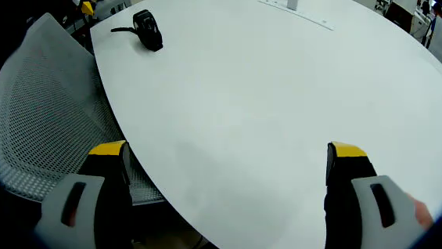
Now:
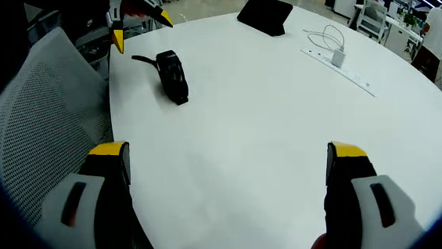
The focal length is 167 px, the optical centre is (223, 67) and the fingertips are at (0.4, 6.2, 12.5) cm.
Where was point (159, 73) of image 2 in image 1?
[137, 32]
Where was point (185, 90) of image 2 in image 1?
[160, 38]
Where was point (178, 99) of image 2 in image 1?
[155, 46]
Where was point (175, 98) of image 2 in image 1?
[152, 46]
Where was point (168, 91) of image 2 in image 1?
[146, 42]
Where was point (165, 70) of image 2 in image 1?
[141, 24]
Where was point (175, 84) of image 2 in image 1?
[151, 35]
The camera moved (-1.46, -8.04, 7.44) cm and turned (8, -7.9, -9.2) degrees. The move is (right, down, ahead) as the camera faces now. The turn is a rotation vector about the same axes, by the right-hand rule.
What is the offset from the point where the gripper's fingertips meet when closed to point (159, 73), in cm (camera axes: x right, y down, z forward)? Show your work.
Match in image 1: (137, 32)
Lens distortion: too large to triangulate
Depth by eye ≈ 33.2 cm
Right of the camera ≈ -13.3 cm
Down from the camera ≈ 1.3 cm
From the fingertips = (right, down, depth) − fingertips = (-13.3, 1.3, 33.2) − (0.4, 6.2, 12.5) = (-13.7, -4.9, 20.7) cm
Between the fingers? no
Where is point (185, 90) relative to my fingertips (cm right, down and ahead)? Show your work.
Match in image 1: (160, 38)
Lens distortion: too large to triangulate
Depth by eye ≈ 32.4 cm
Right of the camera ≈ -7.5 cm
Down from the camera ≈ 4.6 cm
From the fingertips = (right, down, depth) − fingertips = (-7.5, 4.6, 32.4) − (0.4, 6.2, 12.5) = (-7.9, -1.6, 19.9) cm
Between the fingers? no
